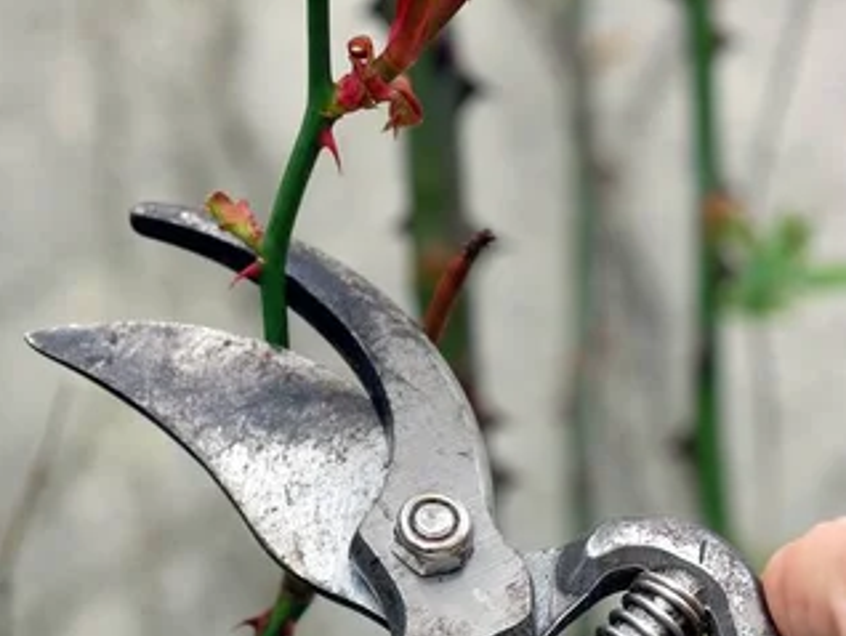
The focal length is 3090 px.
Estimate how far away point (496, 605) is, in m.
0.434
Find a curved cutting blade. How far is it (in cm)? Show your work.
Pixel: (251, 435)
Endpoints: (70, 325), (381, 610)
Apparent size = sqrt((381 - 70)^2 + (610 - 325)^2) = 422 px
Physical size: about 6.0 cm
Distance = focal length * physical size / apparent size = 3090 * 6.0 / 422 = 43.9 cm
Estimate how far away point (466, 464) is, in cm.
44.3
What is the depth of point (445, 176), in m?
0.584
